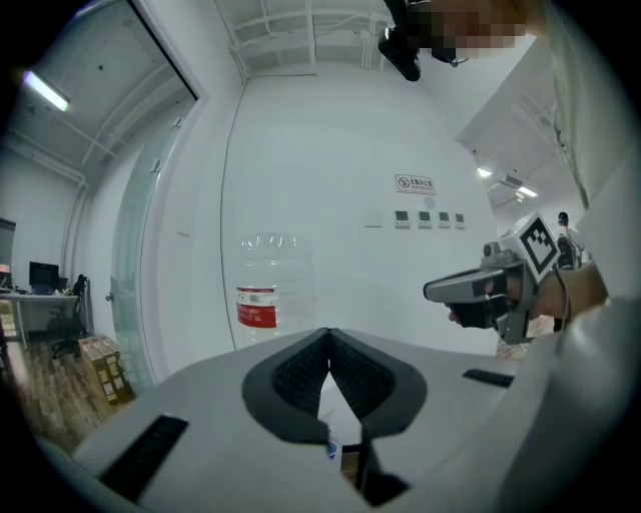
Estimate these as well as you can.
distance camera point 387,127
~783 mm
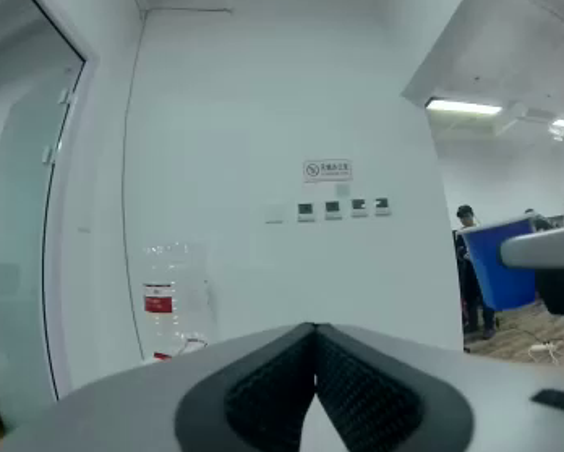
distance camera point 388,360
~71 mm
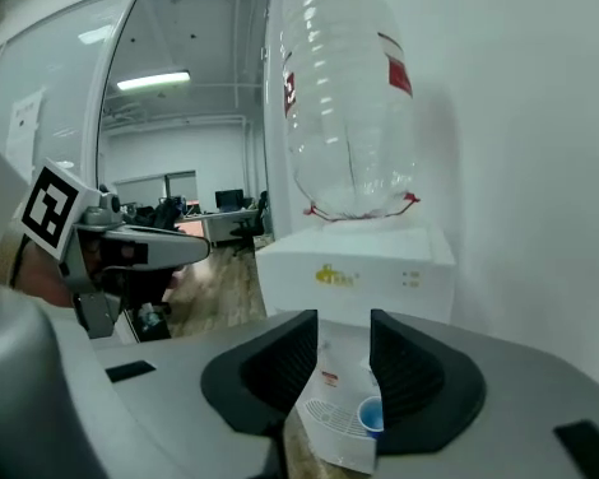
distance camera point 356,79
~211 mm
